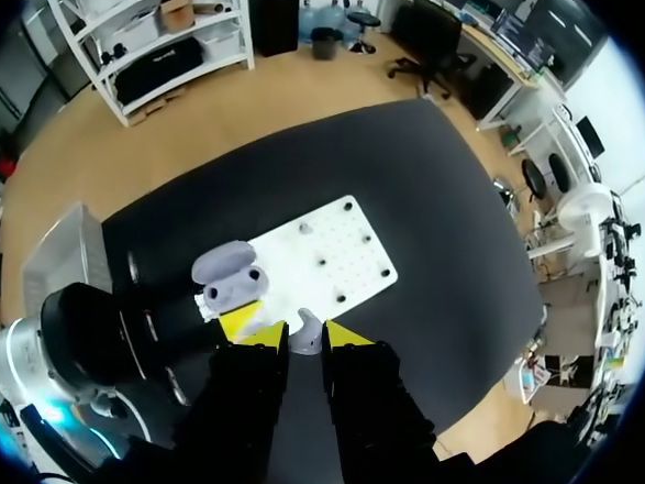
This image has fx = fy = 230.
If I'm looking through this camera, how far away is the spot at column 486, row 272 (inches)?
roughly 15.2 inches
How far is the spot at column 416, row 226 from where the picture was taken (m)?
roughly 0.390 metres
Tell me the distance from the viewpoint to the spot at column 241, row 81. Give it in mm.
roughly 1394 millimetres
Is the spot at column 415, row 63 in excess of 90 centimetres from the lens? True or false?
true
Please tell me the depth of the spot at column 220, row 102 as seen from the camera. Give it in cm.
roughly 132.1 centimetres
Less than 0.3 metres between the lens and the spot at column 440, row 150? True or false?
false
